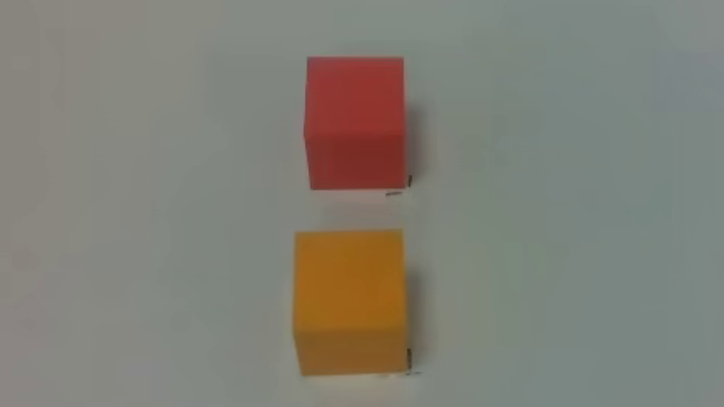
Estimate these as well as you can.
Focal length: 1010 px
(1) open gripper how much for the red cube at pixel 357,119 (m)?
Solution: 0.041 m.
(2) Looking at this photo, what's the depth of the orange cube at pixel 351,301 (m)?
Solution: 0.364 m.
